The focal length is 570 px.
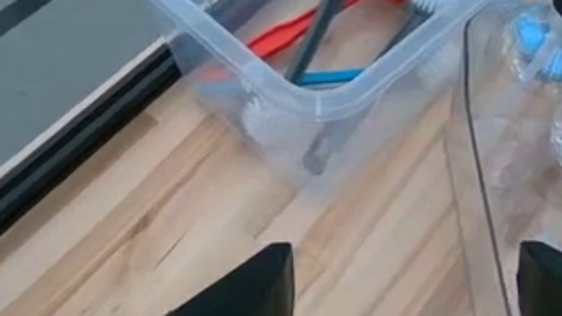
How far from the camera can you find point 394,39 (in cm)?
44.5

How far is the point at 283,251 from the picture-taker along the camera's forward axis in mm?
103

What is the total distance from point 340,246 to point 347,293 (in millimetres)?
33

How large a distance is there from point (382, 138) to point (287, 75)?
0.084 m

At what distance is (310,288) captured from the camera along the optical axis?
1.213 ft

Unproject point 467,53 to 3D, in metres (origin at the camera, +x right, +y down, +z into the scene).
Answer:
(0.111, -0.062, 0.330)

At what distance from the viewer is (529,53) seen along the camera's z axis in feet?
0.971

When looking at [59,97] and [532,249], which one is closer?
[532,249]

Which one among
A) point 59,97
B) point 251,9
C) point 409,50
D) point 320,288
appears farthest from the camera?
point 59,97

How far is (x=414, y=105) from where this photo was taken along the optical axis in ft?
1.384

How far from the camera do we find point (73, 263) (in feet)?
1.262

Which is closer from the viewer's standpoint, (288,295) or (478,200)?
(288,295)

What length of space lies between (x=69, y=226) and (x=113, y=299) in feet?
0.200

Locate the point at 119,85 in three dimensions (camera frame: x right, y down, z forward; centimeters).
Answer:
(-11.6, -5.3, 43.9)

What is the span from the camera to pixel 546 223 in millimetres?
372

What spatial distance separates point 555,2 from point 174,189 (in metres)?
0.270

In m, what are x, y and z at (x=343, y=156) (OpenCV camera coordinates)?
(0.045, -0.001, 0.398)

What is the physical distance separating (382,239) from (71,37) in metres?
1.414

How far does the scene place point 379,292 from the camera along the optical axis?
366mm

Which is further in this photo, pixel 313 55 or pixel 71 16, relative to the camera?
pixel 71 16

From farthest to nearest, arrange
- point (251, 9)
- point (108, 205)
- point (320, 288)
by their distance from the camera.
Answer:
point (251, 9), point (108, 205), point (320, 288)

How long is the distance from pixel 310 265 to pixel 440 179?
11.5cm

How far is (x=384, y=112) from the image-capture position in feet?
1.322
